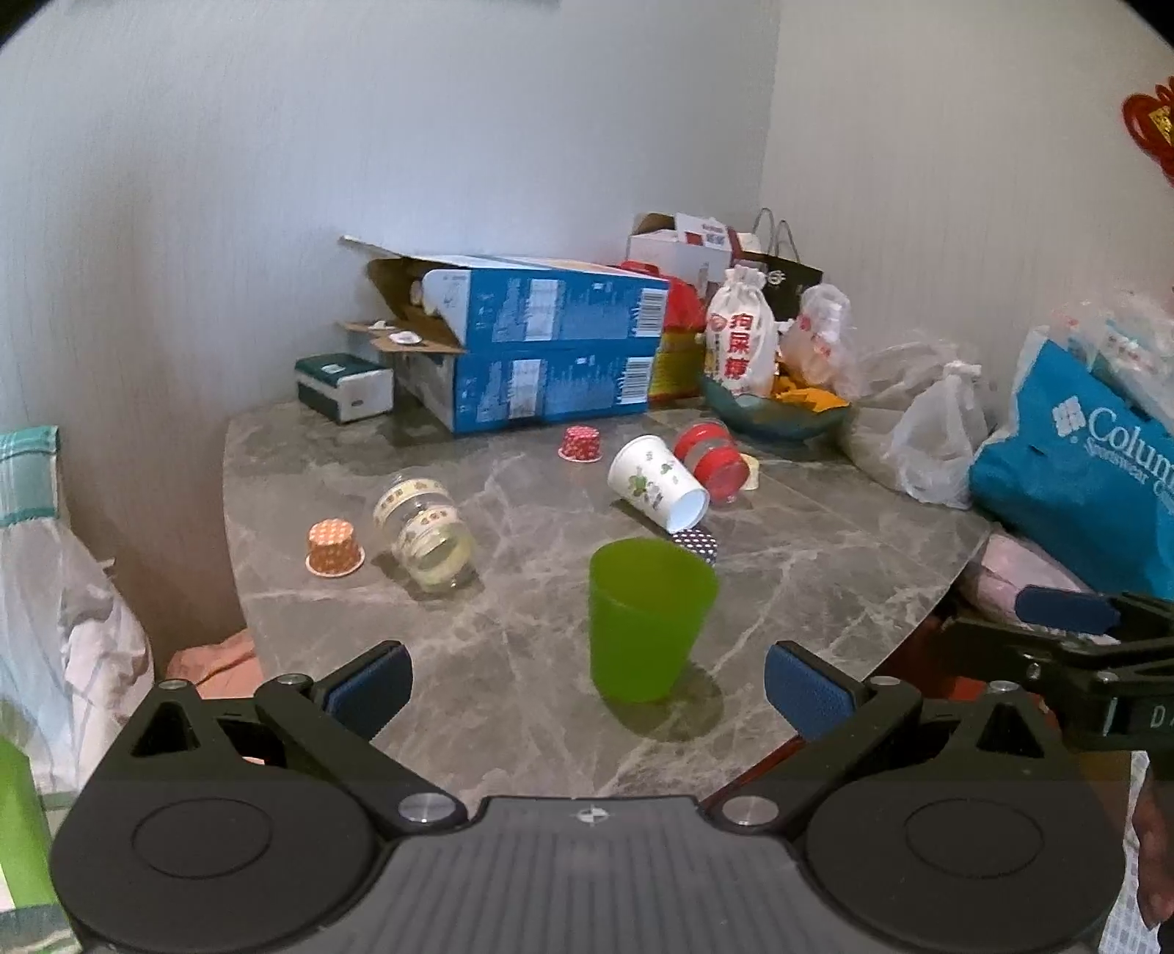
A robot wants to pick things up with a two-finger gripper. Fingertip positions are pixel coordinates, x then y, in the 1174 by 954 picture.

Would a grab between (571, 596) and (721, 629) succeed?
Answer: Yes

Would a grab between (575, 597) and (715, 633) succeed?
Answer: Yes

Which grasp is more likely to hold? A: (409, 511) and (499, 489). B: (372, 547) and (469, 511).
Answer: B

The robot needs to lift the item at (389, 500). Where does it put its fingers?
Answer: [[362, 532], [480, 526]]

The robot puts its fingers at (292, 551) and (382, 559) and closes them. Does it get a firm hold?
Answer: No

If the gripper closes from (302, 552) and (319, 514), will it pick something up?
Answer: No

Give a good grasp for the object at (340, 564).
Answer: [[306, 553], [362, 561]]

